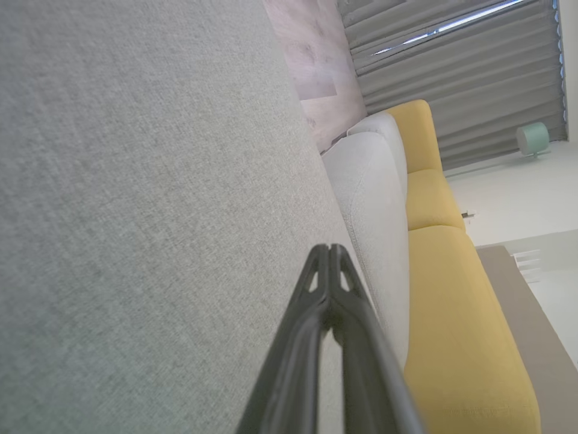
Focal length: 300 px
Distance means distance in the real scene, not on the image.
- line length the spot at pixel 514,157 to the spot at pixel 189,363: 381 centimetres
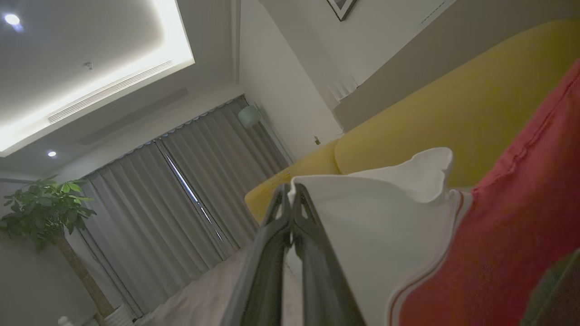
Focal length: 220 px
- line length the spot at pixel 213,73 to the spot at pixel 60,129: 186 centimetres
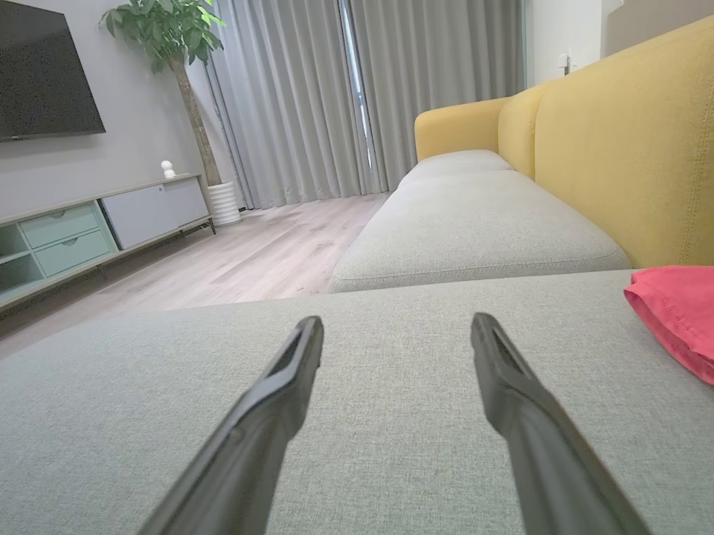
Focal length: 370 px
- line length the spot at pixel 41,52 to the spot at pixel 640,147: 301 centimetres
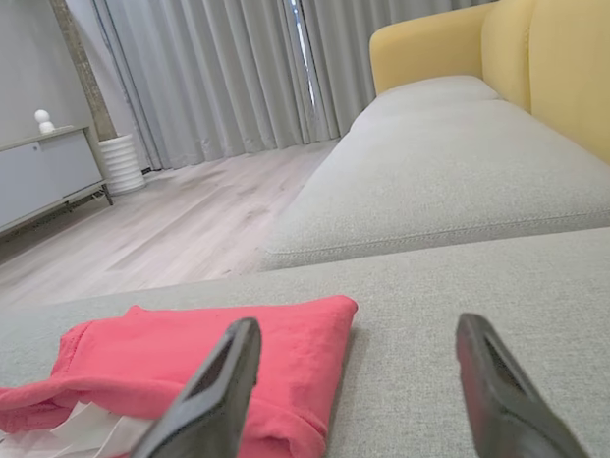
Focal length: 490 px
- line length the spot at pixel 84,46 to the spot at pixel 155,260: 248 centimetres
